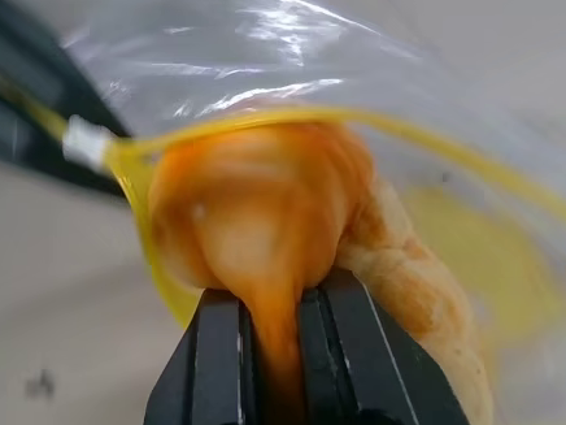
Operator: Please compare the surface at (397, 211) and the surface at (168, 198) and say which is nearer to the camera.
Robot: surface at (168, 198)
Operator: Depth to the surface at (246, 364), please. (in m) Just the number.
Robot: 0.066
Operator: Give me the direct distance from the surface at (290, 352) to the surface at (246, 364). (in m) Just the number.
Robot: 0.007
Operator: So how far away from us is the surface at (194, 358) in this picture, in m? Just the number.
Robot: 0.069
Operator: is the surface at (290, 352) nearer to camera compared to the surface at (399, 261)
(yes/no)
Robot: Yes
Operator: Estimate how far from the lens the surface at (173, 263) is. (in m) Just the number.
Robot: 0.088
